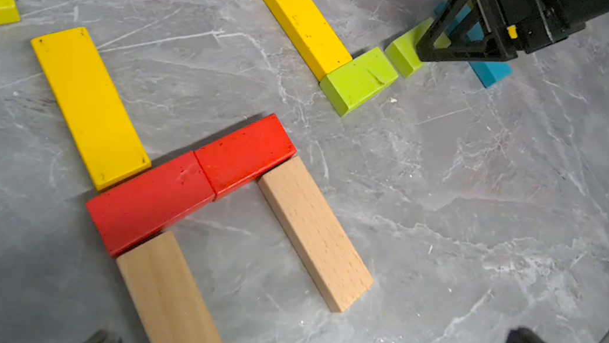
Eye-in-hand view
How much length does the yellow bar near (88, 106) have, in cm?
9.1 centimeters
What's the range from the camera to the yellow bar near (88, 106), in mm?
221 millimeters
